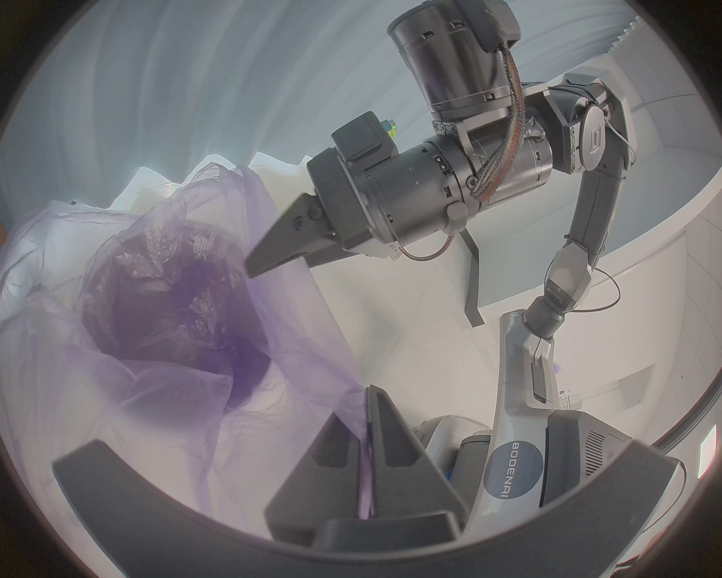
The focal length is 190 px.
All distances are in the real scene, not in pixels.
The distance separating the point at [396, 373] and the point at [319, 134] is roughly 877 mm.
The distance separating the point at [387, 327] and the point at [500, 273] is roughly 1133 mm.
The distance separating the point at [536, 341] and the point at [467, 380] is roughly 758 mm.
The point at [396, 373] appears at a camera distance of 635 mm.
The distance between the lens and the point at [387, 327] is 687 mm.
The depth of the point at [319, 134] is 565 mm.
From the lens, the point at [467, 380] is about 922 mm away.
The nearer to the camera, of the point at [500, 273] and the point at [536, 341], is the point at [536, 341].
